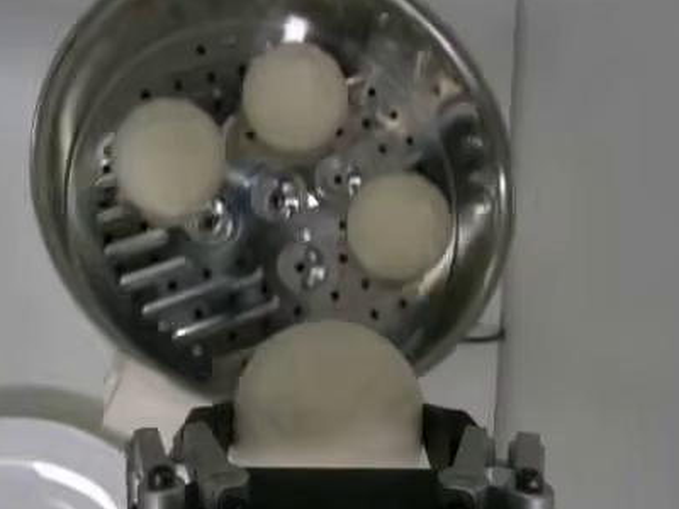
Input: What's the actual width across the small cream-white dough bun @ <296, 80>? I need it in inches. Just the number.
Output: 2.9
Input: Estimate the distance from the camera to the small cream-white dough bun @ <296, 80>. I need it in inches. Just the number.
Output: 14.9
